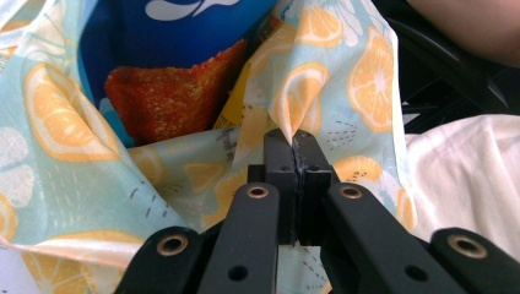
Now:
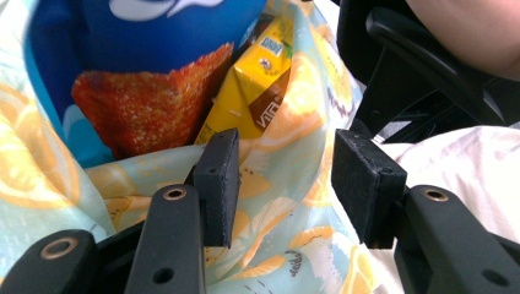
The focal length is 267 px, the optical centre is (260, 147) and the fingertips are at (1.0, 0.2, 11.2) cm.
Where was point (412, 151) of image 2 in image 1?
[417, 142]
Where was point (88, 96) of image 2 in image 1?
[118, 89]
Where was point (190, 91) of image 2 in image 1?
[209, 84]
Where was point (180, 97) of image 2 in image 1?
[200, 90]
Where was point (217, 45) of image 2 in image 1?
[233, 42]
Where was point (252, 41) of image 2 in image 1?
[264, 37]
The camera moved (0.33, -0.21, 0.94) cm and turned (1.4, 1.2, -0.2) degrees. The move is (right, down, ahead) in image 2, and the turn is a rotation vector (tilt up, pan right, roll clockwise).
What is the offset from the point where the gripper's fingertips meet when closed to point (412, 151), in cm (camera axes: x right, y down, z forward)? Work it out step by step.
Match in image 1: (417, 142)
Lens distortion: small
Corrected for the turn = (417, 142) rotated by (-1.4, -1.2, 0.2) degrees = (410, 149)
Disparity in x = 410 - 412 = -2 px, too small to triangulate
Depth: about 28.2 cm
Right of the camera = (x - centre x) * depth / focal length = (412 - 260) * 28.2 / 267 = 16.1 cm
Down from the camera = (y - centre y) * depth / focal length = (151 - 147) * 28.2 / 267 = 0.4 cm
Offset = (right, down, depth) - fingertips = (16.1, 0.4, 28.2) - (1.0, 0.2, 11.2) = (15.1, 0.2, 17.0) cm
Would closing now pinch that exact spot? no
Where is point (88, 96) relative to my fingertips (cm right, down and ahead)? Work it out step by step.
Match in image 1: (118, 89)
Lens distortion: small
Corrected for the turn = (118, 89) rotated by (-1.4, -1.2, 0.2) degrees = (112, 95)
Disparity in x = 112 - 88 = 24 px
Pixels from centre = 112 - 260 = -148 px
Depth = (focal length * move right - pixels from centre * move ahead) / disparity = (267 * 0.33 - (-148) * 0.94) / 24 = (88.11 - (-139.12)) / 24 = 227.23 / 24 = 9.5 cm
Right of the camera = (x - centre x) * depth / focal length = (88 - 260) * 9.5 / 267 = -6.1 cm
Down from the camera = (y - centre y) * depth / focal length = (96 - 147) * 9.5 / 267 = -1.8 cm
Offset = (right, down, depth) - fingertips = (-6.1, -1.8, 9.5) - (1.0, 0.2, 11.2) = (-7.1, -2.0, -1.7) cm
Would closing now pinch that exact spot? no
